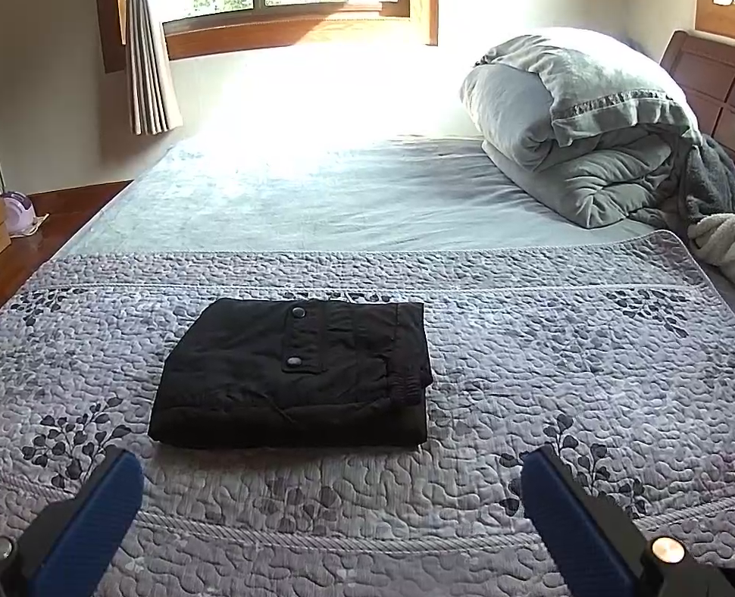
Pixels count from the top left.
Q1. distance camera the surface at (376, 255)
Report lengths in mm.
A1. Its depth is about 960 mm.

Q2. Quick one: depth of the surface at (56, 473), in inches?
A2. 18.0 in from the camera.

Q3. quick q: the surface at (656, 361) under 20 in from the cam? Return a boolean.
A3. false

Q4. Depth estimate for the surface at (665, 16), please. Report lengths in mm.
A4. About 1530 mm from the camera.

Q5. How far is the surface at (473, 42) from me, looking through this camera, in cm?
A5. 199.1 cm.

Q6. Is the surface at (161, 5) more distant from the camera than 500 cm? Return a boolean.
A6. false

